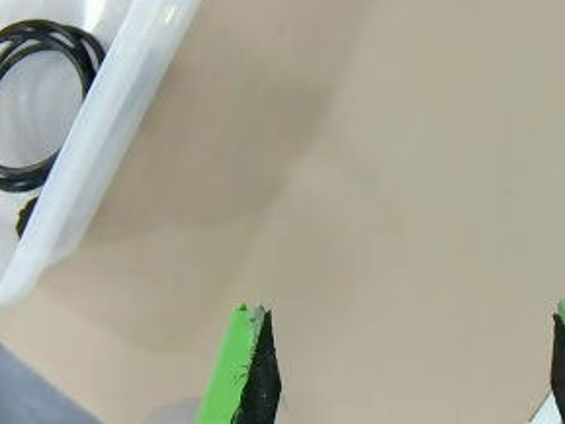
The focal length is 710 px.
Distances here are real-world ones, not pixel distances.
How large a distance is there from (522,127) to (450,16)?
88mm

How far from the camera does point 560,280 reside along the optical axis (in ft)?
1.449

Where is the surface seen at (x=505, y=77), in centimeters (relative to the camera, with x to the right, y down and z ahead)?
(14.4, -8.8, 43.9)

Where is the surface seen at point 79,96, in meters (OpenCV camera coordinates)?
(-0.149, -0.080, 0.496)

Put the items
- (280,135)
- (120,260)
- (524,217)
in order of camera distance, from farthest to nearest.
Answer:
(120,260) > (280,135) > (524,217)

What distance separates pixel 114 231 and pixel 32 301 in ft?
0.304

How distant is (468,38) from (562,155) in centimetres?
9.9

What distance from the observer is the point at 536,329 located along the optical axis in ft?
1.468

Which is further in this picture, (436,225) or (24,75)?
(24,75)

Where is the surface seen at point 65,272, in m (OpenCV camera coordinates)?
(-0.163, 0.046, 0.515)

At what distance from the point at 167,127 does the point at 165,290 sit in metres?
0.113

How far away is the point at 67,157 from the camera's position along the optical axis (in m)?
0.387

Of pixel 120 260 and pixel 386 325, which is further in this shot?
pixel 120 260

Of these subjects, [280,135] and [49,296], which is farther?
[49,296]

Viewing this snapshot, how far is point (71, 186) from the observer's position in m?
0.396

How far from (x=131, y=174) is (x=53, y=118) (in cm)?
7.4

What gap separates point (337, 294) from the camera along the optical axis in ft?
1.554

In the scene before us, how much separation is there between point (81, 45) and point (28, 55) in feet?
0.190

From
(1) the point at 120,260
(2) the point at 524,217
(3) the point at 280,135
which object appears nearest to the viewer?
(2) the point at 524,217

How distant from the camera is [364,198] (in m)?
0.465

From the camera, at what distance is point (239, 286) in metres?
0.487

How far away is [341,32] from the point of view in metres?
0.460

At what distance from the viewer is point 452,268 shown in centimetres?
45.6
